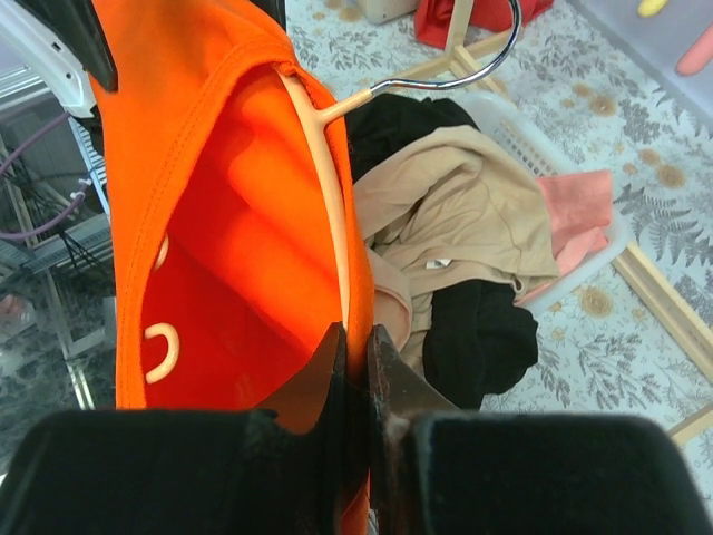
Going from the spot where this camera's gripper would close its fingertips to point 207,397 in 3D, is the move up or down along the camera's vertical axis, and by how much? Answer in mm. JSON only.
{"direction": "down", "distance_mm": 36}

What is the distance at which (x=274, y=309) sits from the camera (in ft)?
0.624

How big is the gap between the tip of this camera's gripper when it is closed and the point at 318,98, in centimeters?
8.3

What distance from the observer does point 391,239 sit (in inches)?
18.98

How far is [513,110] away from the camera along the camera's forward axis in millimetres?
534

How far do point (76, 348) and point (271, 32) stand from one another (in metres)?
1.152

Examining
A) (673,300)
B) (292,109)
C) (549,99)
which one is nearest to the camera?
(292,109)

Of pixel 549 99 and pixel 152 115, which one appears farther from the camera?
pixel 549 99

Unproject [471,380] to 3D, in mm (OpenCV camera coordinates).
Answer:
(101, 98, 395)

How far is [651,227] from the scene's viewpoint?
58.9cm

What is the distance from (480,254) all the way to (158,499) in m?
0.418

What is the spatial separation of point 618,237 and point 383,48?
0.484m

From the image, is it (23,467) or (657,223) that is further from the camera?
(657,223)

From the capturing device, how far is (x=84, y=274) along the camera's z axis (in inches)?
45.09

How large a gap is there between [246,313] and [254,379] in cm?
3.2

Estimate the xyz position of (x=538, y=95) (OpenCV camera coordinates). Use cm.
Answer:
(28.0, -27.8, 67.9)

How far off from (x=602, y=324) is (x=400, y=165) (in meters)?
0.331

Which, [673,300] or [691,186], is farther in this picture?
[691,186]

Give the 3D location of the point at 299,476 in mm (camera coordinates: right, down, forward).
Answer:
(-6, 20, 43)

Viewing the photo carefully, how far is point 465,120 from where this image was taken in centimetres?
50.4

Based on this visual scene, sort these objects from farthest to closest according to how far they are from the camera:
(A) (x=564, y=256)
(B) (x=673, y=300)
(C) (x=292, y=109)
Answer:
(B) (x=673, y=300) > (A) (x=564, y=256) > (C) (x=292, y=109)

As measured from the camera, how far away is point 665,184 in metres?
0.615

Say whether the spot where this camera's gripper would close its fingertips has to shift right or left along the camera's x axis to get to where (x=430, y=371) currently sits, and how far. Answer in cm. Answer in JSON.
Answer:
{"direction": "right", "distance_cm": 6.6}

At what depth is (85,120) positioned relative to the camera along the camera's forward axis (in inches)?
19.16

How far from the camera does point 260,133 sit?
17.8 cm

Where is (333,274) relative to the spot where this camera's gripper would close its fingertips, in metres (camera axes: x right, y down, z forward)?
(-0.009, -0.018, 0.011)
